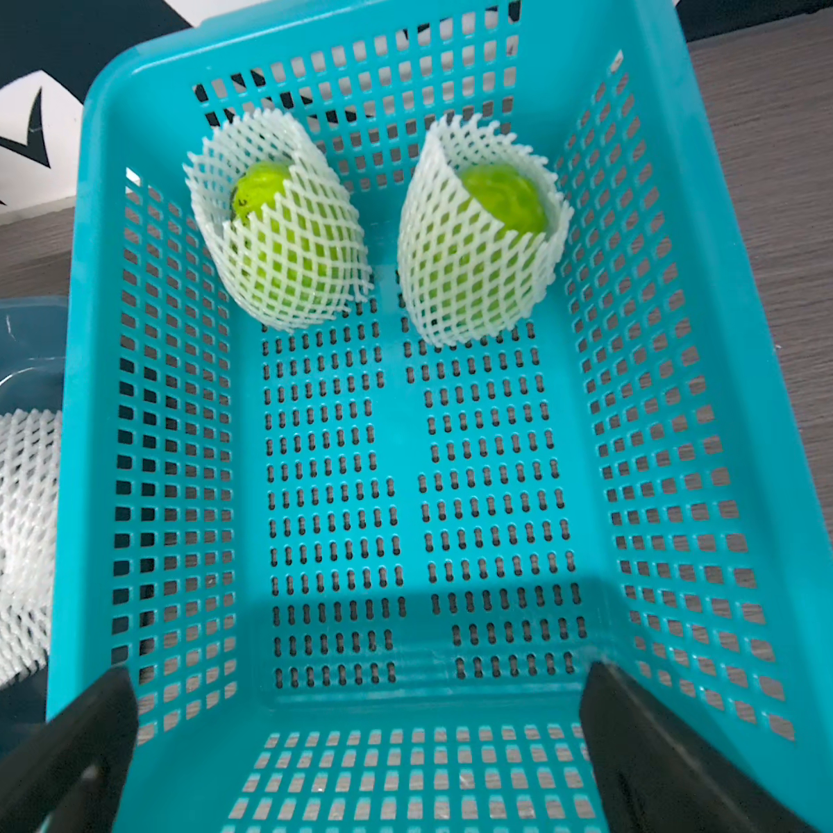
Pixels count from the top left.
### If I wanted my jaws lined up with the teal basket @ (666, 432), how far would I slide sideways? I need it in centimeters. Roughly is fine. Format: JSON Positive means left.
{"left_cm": -12}

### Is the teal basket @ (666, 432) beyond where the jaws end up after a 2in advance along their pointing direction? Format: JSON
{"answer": true}

